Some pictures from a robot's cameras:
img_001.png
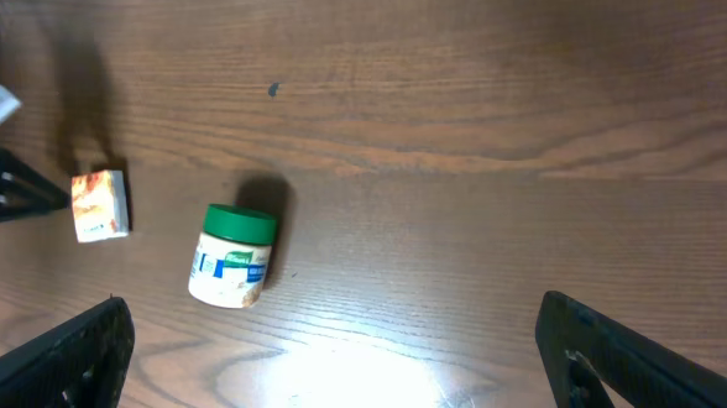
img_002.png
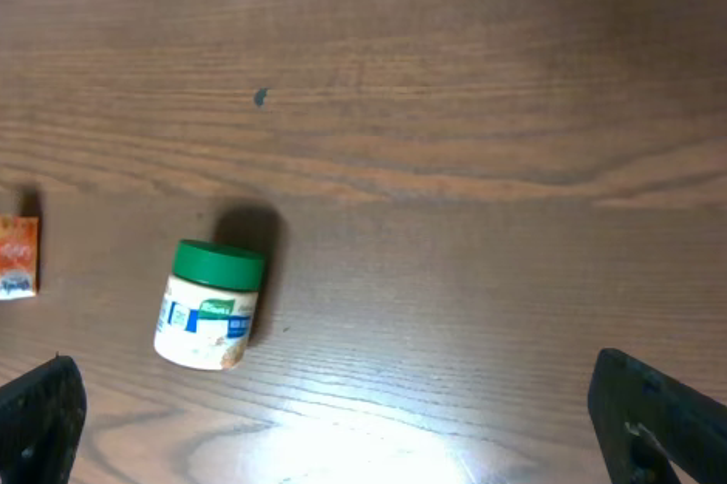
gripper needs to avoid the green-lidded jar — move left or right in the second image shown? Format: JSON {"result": "right"}
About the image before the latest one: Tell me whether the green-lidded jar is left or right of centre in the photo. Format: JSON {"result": "left"}
